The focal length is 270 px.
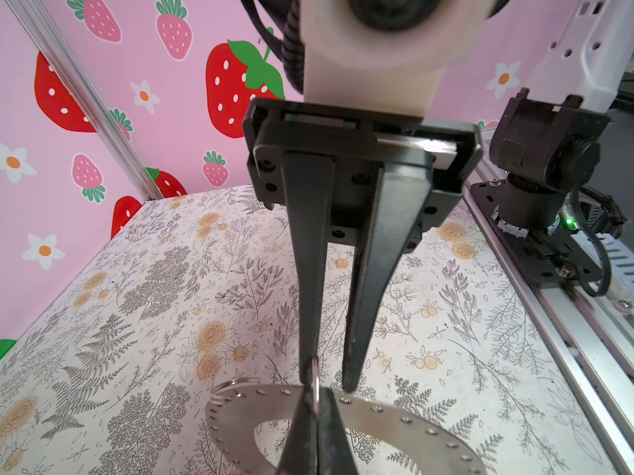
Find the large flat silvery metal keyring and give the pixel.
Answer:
(232, 420)

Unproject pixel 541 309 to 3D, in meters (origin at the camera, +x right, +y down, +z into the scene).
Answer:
(0.238, 0.072, 0.277)

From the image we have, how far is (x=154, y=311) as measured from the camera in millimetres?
392

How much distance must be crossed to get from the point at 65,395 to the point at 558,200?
63.1 centimetres

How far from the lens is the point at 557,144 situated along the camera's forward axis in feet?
0.86

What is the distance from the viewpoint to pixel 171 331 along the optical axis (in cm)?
35.8

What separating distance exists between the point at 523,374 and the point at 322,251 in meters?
0.26

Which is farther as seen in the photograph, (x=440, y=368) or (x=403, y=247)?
(x=440, y=368)

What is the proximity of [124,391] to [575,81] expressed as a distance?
558mm

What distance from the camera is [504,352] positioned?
0.827 feet

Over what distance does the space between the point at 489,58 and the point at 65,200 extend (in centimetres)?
87.0

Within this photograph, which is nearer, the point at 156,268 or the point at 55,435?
the point at 55,435

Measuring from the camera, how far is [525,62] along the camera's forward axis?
20.28 inches

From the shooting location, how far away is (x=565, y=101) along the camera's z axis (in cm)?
25.7

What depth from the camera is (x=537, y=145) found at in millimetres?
274

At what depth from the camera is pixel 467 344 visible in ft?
0.87

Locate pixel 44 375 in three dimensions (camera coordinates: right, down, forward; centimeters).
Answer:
(-36.5, 17.3, 34.8)

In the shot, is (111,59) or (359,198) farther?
(111,59)
